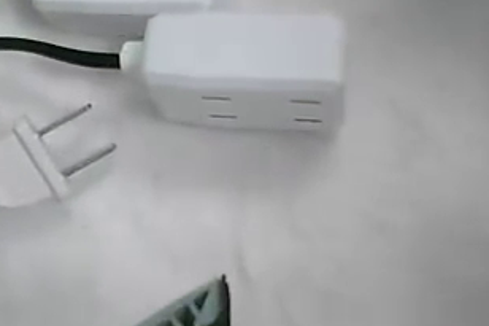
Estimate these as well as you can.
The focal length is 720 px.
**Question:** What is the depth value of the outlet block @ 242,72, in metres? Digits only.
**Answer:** 0.157

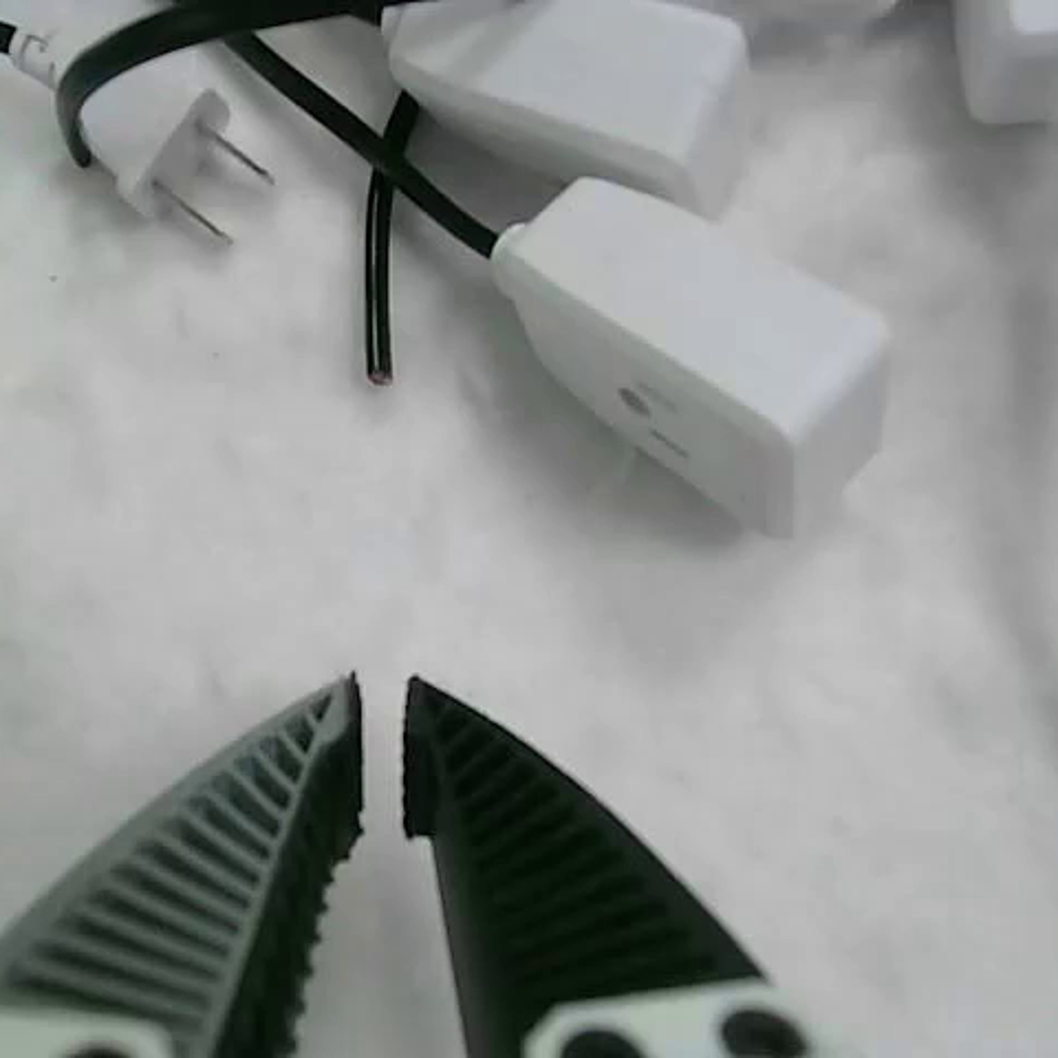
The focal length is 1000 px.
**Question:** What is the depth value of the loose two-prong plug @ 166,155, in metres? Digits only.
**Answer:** 0.165

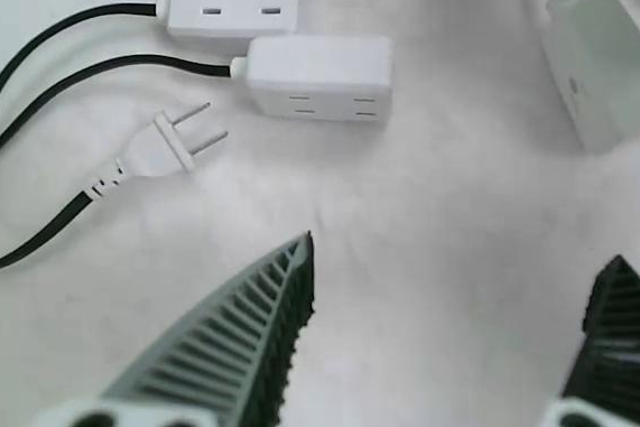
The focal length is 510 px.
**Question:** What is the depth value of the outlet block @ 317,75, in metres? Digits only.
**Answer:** 0.154

